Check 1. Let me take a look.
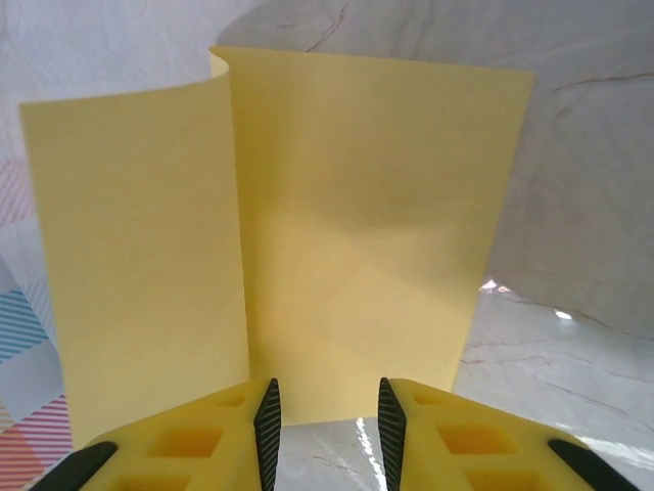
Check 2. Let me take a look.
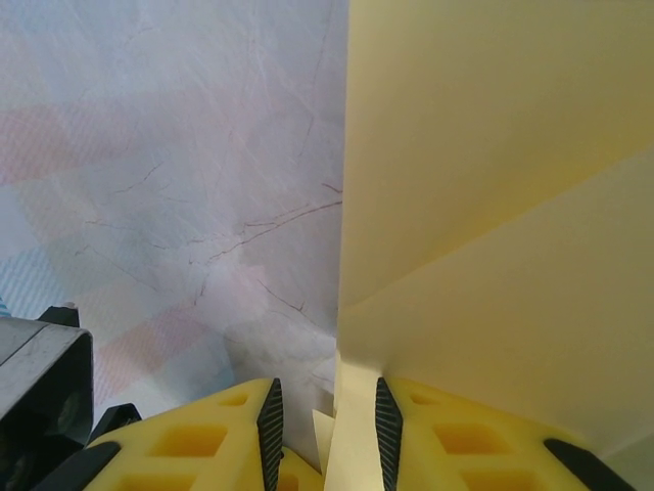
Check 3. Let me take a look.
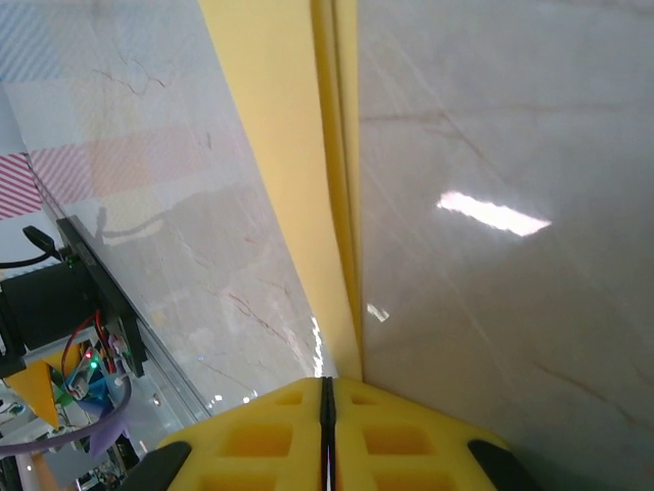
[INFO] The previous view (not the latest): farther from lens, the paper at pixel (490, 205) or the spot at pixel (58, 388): The spot at pixel (58, 388).
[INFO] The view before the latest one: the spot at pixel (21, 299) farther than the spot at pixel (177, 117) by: 27.8 cm.
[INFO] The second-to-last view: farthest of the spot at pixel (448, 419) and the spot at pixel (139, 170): The spot at pixel (139, 170).
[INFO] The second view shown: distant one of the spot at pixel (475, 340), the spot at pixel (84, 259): The spot at pixel (84, 259).
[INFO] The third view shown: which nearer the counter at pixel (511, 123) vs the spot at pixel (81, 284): The counter at pixel (511, 123).
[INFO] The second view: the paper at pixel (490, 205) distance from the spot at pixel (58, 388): 11.0 cm.
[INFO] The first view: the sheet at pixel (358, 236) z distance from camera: 12.2 cm.
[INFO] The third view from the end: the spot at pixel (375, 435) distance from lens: 16.5 cm.
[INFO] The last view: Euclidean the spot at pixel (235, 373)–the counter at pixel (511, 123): 13.7 cm.
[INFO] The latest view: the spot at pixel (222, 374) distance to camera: 16.9 cm.
